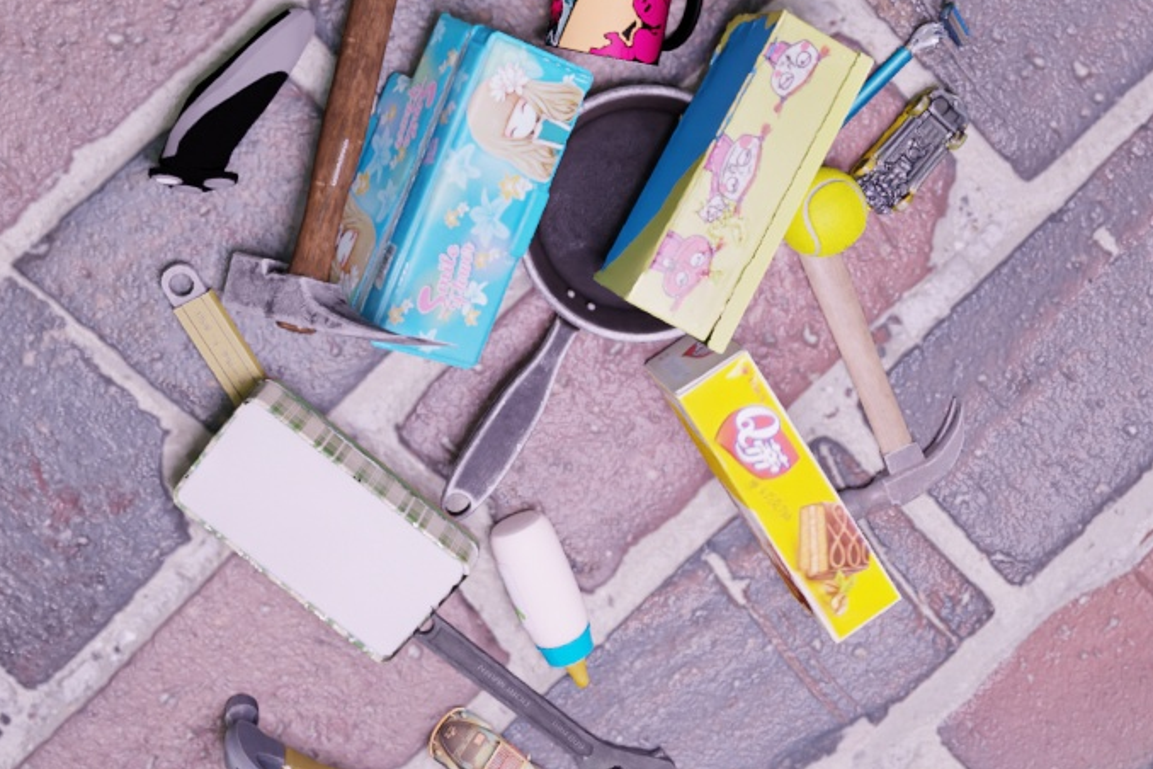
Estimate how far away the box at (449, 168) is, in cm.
110.2
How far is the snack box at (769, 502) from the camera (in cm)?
116.0
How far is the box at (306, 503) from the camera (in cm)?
112.3
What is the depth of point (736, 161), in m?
1.026
